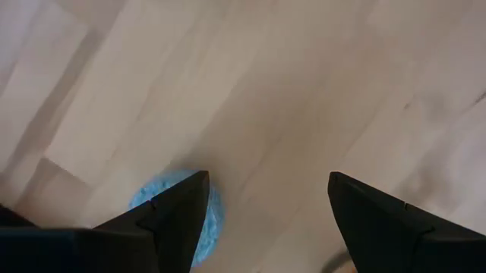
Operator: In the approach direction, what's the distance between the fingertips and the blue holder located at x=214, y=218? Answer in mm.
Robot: 41
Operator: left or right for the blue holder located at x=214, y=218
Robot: left
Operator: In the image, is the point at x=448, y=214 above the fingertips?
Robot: no
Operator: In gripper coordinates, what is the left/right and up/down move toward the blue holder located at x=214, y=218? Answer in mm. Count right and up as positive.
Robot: [-31, -51]
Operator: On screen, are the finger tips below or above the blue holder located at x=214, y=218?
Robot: above
